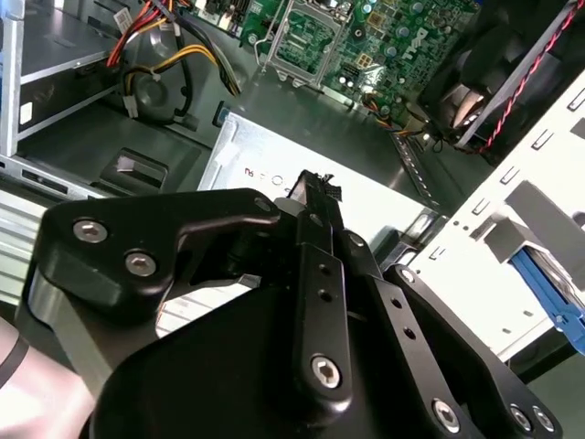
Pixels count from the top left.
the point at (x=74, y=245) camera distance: 0.07 m
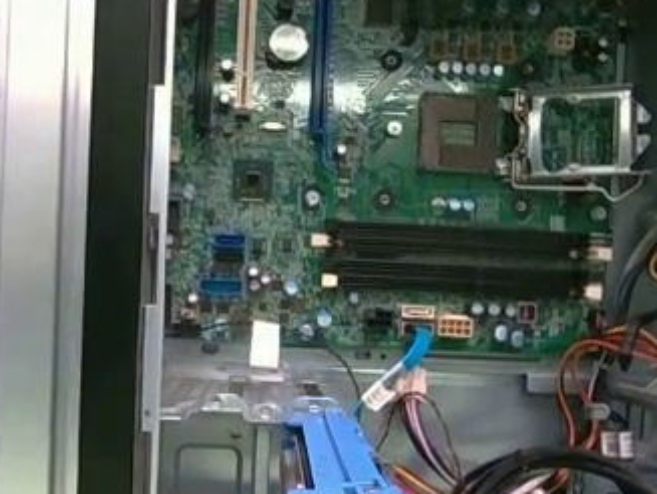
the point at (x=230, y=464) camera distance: 0.44 m
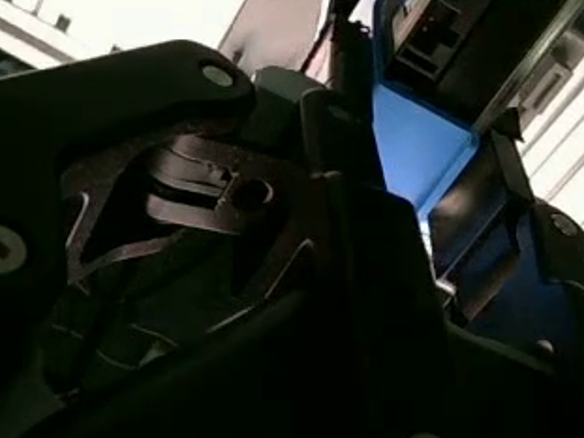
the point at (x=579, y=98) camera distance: 0.49 m
